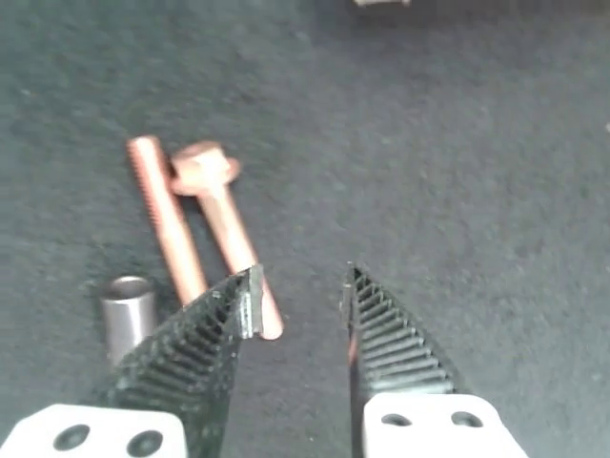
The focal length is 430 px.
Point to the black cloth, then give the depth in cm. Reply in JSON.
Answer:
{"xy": [476, 144], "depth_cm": 14.1}

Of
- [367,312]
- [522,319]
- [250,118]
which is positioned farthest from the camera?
[522,319]

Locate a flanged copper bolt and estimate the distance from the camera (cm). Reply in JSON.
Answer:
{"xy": [226, 242], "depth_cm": 13.6}

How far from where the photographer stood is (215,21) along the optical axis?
0.118 meters

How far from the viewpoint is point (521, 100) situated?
0.451 ft

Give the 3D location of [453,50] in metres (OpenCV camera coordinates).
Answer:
(0.044, -0.053, 0.129)

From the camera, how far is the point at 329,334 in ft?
0.536

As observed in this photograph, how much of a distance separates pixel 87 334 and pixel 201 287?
0.045 m

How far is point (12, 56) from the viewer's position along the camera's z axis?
115 millimetres

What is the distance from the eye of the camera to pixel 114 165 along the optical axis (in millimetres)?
130

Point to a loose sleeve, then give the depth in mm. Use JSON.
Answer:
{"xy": [130, 315], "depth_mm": 138}

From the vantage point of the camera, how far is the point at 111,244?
139 mm

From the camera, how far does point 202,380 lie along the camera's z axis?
8.8 centimetres

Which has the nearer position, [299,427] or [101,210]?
[101,210]

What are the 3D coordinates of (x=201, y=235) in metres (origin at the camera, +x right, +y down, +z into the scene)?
(-0.034, 0.002, 0.142)

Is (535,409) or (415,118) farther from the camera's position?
(535,409)

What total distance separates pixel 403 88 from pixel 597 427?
189 mm

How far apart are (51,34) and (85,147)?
3.0 cm

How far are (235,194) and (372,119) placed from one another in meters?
0.049

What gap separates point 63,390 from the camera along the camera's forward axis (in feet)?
0.518
